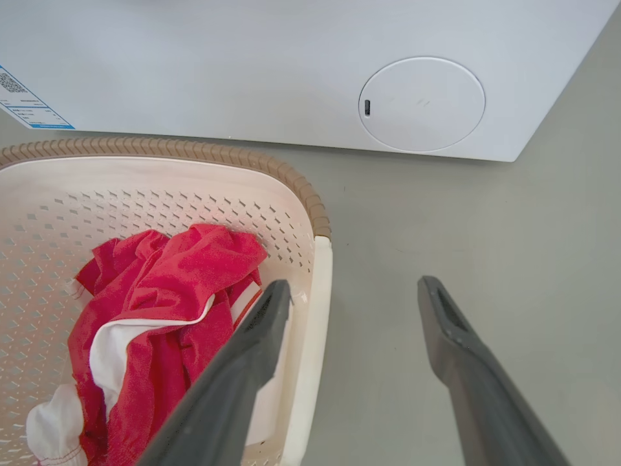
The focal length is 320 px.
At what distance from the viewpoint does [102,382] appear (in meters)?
0.216

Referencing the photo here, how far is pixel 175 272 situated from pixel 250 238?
0.200ft

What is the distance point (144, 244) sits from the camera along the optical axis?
11.71 inches

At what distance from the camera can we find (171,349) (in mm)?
228

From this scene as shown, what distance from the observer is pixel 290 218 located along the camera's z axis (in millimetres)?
236

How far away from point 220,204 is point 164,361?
0.386ft

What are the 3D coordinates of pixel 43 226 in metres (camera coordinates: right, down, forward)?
(-0.223, -0.006, 0.283)

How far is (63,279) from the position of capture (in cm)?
31.2

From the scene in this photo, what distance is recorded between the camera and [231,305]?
24.9 cm

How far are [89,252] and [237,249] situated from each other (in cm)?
16.3

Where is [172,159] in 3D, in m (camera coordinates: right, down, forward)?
(-0.095, -0.051, 0.230)

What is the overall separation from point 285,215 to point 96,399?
0.178m

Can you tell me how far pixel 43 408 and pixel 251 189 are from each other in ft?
0.610

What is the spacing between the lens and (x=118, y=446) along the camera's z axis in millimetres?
211

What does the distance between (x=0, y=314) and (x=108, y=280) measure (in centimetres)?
7.9

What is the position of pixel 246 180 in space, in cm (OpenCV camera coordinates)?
(-4.4, -3.7, 22.9)

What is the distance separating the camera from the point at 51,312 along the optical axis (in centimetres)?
30.3

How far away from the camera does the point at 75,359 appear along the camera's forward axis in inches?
11.95
